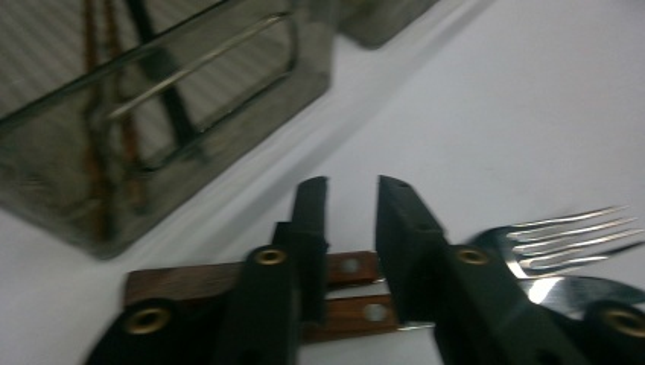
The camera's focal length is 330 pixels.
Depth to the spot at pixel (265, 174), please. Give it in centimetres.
~16.6 cm
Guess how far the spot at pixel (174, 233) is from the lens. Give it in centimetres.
~14.9 cm
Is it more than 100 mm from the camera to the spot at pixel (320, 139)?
yes
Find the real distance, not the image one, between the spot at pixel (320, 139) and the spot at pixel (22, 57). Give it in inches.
~7.7 in
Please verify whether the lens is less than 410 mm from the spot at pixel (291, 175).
yes
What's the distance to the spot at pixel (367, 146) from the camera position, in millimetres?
~175 mm
